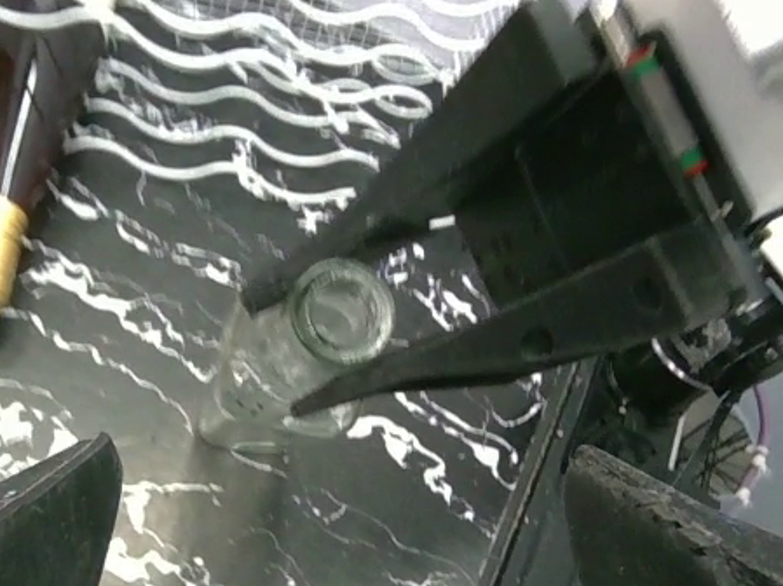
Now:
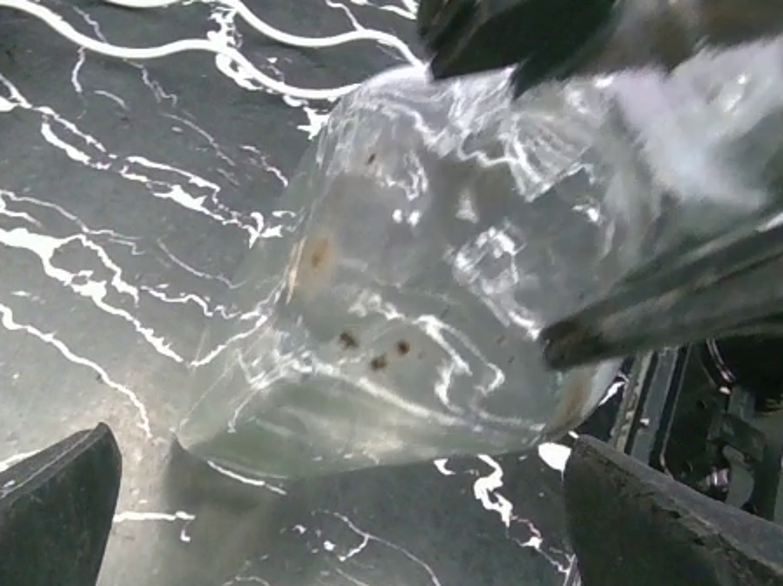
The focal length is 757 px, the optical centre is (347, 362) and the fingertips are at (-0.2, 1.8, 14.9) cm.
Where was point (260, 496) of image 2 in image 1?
[267, 476]
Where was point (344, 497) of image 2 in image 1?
[329, 479]
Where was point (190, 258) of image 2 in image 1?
[219, 315]
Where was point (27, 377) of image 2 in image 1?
[109, 393]
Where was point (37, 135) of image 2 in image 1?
[114, 232]
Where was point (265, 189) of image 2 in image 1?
[270, 265]
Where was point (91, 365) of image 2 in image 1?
[152, 386]
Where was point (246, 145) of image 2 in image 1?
[259, 234]
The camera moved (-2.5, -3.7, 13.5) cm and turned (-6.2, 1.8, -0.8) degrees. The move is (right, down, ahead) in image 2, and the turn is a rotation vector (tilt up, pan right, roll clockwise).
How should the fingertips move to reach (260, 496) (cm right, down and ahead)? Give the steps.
Same point in image 1: (267, 476)
Lens distortion: small
With the camera's turn undone = (267, 476) rotated by (6.2, -1.8, 0.8) degrees = (243, 392)
Parallax in y = 392 − 496 = -104 px
Pixels from centre = 392 − 362 = 30 px
Depth = (focal length × move down − pixels from centre × move ahead) ÷ parallax = (757 × (-3.7) − 30 × 13.5) ÷ (-104) = (-2800.9 − 405) ÷ (-104) = -3205.9 ÷ (-104) = 30.8 cm
Right of the camera = (x − centre x) × depth ÷ focal length = (260 − 347) × 30.8 ÷ 757 = -3.5 cm
Down from the camera = (y − centre y) × depth ÷ focal length = (496 − 362) × 30.8 ÷ 757 = 5.5 cm
From the fingertips = (right, down, depth) − fingertips = (-3.5, 5.5, 30.8) − (-0.2, 1.8, 14.9) = (-3.3, 3.7, 15.9) cm
Would the fingertips close on that exact spot? no
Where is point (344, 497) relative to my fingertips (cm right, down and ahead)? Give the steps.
Same point in image 1: (329, 479)
Lens distortion: small
With the camera's turn undone = (329, 479) rotated by (6.2, -1.8, 0.8) degrees = (304, 396)
Parallax in y = 396 − 497 = -101 px
Pixels from centre = 396 − 362 = 34 px
Depth = (focal length × move down − pixels from centre × move ahead) ÷ parallax = (757 × (-3.7) − 34 × 13.5) ÷ (-101) = (-2800.9 − 459) ÷ (-101) = -3259.9 ÷ (-101) = 32.3 cm
Right of the camera = (x − centre x) × depth ÷ focal length = (344 − 347) × 32.3 ÷ 757 = -0.1 cm
Down from the camera = (y − centre y) × depth ÷ focal length = (497 − 362) × 32.3 ÷ 757 = 5.8 cm
From the fingertips = (right, down, depth) − fingertips = (-0.1, 5.8, 32.3) − (-0.2, 1.8, 14.9) = (0.1, 4.0, 17.4) cm
Would the fingertips close on that exact spot? no
